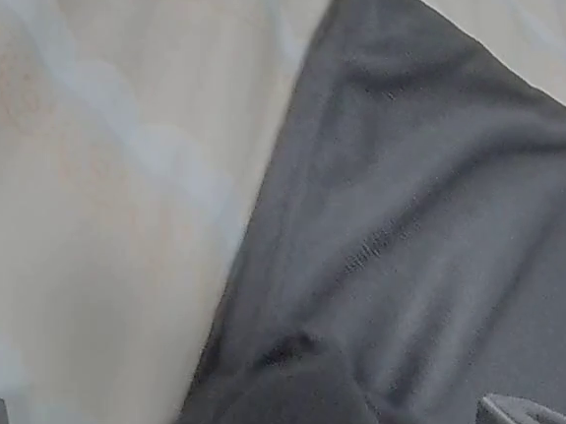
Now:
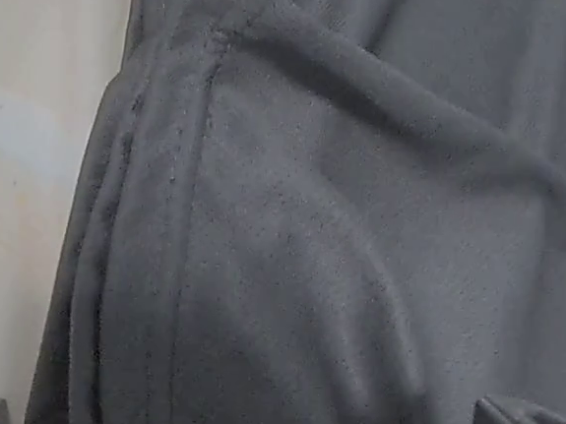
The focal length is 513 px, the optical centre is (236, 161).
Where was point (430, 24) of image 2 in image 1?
[531, 331]
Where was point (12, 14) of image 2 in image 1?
[86, 313]
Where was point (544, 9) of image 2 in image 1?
out of view
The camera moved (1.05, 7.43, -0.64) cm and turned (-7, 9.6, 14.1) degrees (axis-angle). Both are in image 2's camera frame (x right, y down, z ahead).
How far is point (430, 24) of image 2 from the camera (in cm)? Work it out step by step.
In image 1: (531, 331)
Lens distortion: too large to triangulate
Depth ≈ 20.3 cm
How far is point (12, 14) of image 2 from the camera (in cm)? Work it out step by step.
In image 1: (86, 313)
Lens distortion: too large to triangulate
Depth ≈ 12.9 cm
